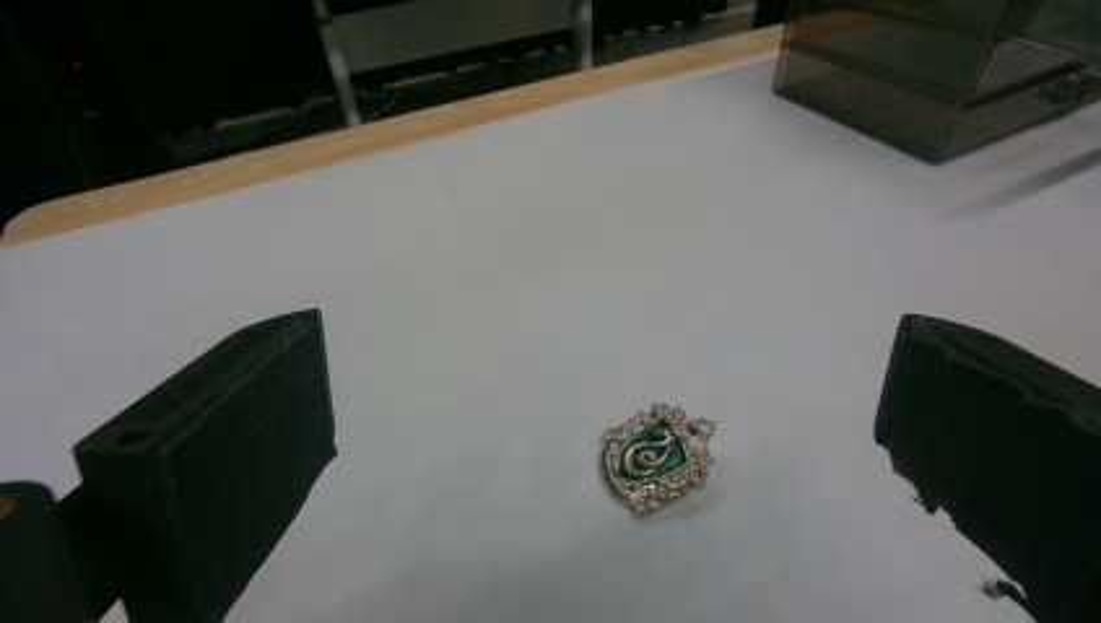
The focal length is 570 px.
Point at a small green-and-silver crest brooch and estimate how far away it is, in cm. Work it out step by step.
Pixel: (655, 447)
Opposite edges: (609, 482), (714, 426)
Size in the image = √((714 − 609)² + (482 − 426)²) = 119 px
Physical size ≈ 4.0 cm
Depth = focal length × physical size ÷ size in the image = 570 × 4.0 ÷ 119 = 19.2 cm
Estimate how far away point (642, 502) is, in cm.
18.1
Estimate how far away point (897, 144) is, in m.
0.34
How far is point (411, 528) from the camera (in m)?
0.18
